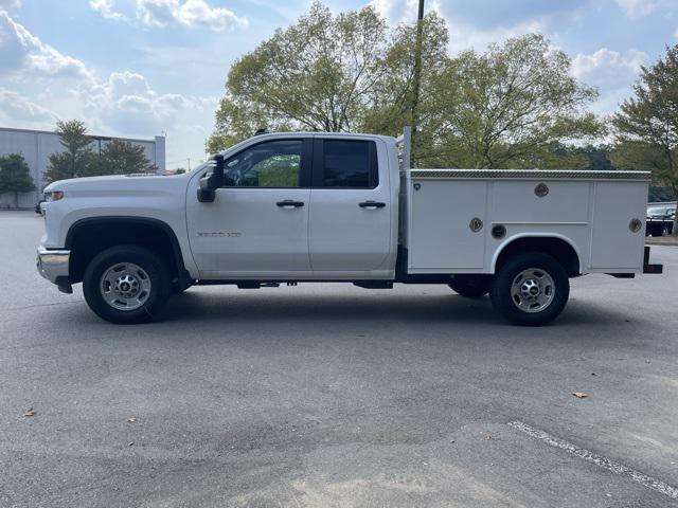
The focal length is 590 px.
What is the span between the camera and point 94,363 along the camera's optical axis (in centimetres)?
530

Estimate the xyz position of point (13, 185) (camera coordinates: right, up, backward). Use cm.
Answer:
(-3644, 764, -6544)

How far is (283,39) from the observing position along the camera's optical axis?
23.5 m

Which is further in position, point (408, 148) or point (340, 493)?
point (408, 148)

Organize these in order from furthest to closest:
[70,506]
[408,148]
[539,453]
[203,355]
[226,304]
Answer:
[226,304] > [408,148] > [203,355] > [539,453] > [70,506]

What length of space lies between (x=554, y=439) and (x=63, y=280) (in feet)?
17.6

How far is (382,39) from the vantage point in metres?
23.4

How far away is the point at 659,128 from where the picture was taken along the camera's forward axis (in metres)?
28.9

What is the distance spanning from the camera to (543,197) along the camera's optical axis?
262 inches

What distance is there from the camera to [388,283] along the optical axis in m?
6.93

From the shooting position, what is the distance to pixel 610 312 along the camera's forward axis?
26.3 ft

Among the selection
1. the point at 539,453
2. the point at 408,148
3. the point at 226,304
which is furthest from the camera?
the point at 226,304

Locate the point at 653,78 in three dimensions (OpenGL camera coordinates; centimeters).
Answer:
(1547, 864, -2881)

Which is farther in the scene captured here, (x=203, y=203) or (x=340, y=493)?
(x=203, y=203)

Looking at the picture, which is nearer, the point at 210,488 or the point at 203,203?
the point at 210,488

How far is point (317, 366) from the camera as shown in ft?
17.4

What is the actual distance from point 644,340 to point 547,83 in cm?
2207

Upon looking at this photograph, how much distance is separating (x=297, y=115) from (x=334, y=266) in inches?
674

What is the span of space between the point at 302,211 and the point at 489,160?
70.0 feet

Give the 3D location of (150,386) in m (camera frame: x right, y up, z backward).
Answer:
(-1.51, -1.07, -4.70)

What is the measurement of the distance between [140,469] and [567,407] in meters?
3.02

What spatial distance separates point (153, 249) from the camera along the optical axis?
6.81 m

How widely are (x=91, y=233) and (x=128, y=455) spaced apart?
3.81 metres
